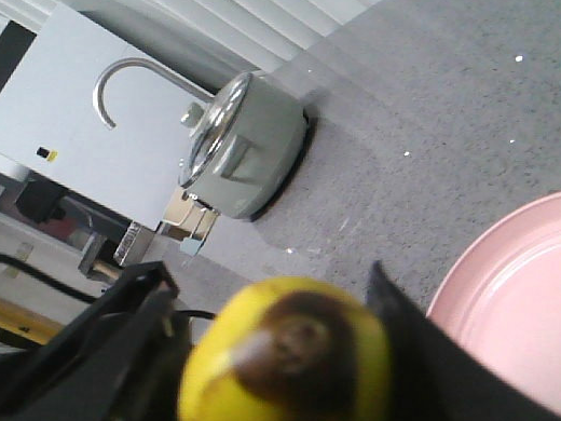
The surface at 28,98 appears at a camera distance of 68.7 in.
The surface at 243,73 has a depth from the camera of 35.3 in.
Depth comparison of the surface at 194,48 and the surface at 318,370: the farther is the surface at 194,48.
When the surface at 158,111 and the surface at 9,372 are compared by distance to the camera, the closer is the surface at 9,372.
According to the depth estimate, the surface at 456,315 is 15.4 in from the camera.
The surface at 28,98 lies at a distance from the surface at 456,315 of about 67.8 in.
